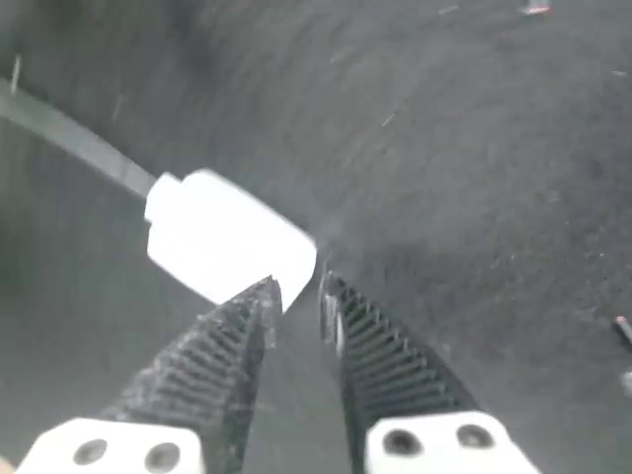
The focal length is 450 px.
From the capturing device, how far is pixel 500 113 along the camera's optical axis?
0.485 feet

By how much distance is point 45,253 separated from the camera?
0.159 metres

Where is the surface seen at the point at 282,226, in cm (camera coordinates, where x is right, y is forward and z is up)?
(-1.0, 15.7, 0.2)

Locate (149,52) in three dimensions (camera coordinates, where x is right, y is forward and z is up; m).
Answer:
(-0.050, 0.140, 0.056)

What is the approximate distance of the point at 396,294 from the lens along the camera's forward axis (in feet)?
0.545

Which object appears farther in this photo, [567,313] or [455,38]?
[567,313]

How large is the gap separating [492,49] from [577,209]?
63 millimetres

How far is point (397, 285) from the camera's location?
0.165 meters

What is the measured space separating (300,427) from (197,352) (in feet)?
0.334

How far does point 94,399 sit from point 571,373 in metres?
0.188

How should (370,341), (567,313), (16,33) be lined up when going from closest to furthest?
(370,341) → (16,33) → (567,313)

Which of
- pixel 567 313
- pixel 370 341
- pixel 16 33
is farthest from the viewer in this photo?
pixel 567 313

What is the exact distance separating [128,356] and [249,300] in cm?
8.1

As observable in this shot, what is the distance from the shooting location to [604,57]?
14.3 cm

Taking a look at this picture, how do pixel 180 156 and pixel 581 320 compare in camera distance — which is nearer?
pixel 180 156

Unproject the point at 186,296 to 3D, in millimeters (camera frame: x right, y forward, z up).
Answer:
(-46, 165, -24)

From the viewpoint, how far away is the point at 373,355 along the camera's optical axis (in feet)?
0.328

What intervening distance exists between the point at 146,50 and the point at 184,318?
0.093 m

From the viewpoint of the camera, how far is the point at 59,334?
0.168 m

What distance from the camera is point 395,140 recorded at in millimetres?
150

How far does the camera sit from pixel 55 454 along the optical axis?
0.232 ft

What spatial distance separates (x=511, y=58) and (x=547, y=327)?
0.325 ft

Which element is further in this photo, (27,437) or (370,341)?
(27,437)
